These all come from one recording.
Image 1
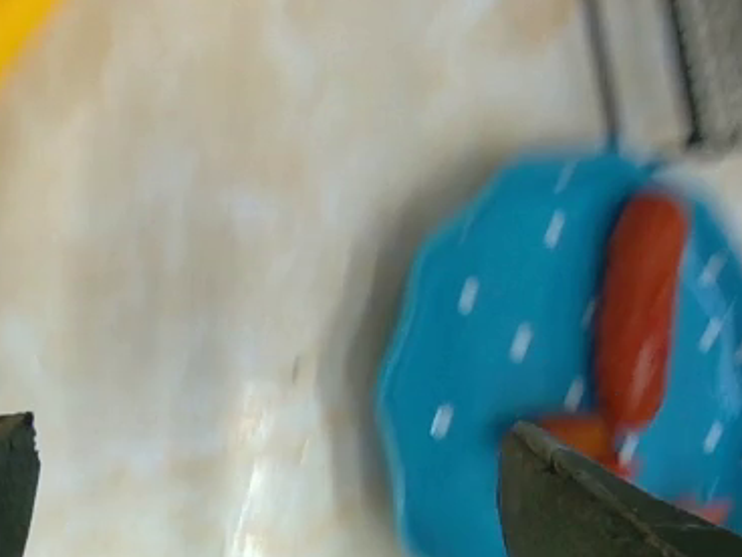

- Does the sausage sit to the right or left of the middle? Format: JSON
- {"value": "right"}
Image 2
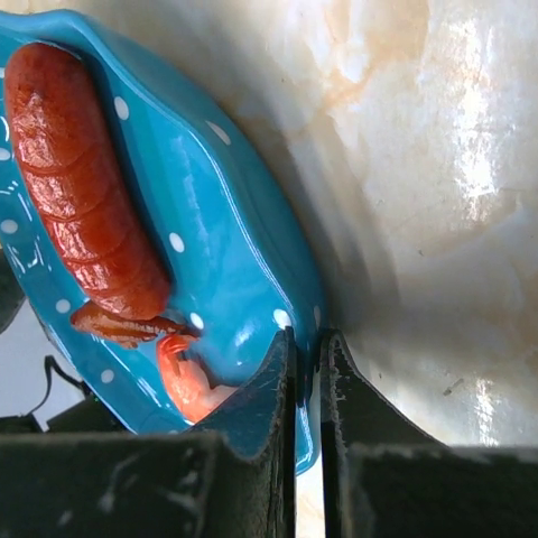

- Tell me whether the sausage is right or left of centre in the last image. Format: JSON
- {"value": "left"}
